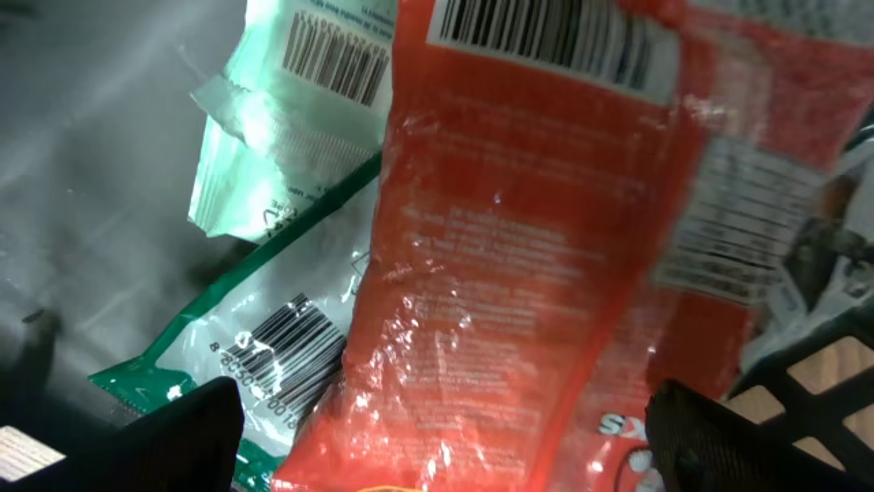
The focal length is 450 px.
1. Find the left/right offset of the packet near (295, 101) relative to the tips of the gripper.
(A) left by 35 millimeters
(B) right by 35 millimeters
(A)
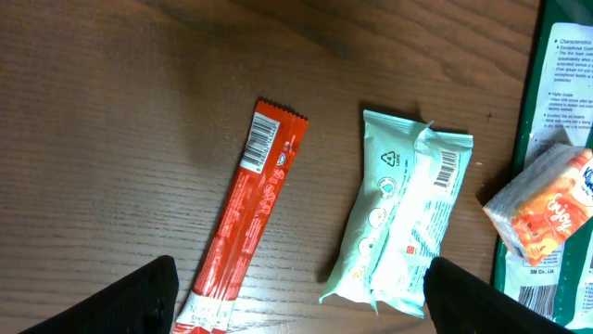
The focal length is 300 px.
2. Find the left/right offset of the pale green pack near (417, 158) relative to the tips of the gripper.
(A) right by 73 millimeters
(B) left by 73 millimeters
(A)
